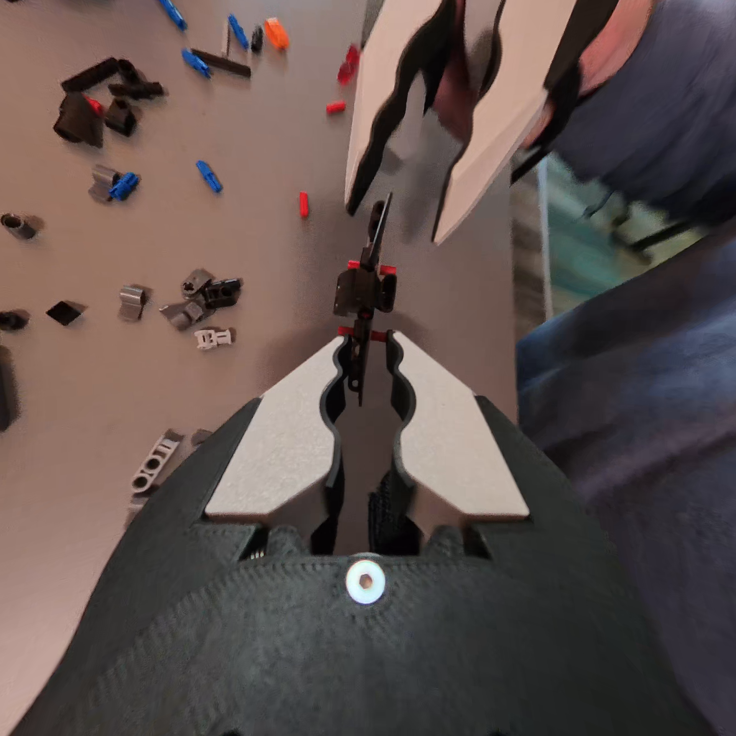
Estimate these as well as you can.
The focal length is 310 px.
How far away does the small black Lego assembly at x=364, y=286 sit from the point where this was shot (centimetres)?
About 13.4 cm.
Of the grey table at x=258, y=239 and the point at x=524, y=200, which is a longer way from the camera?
The point at x=524, y=200.
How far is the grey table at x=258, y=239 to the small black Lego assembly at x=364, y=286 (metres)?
About 0.085 m.
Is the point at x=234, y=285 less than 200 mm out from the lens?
Yes.
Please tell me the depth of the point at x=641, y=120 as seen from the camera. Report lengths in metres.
About 0.209 m.
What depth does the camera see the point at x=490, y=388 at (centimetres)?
About 23.7 cm.
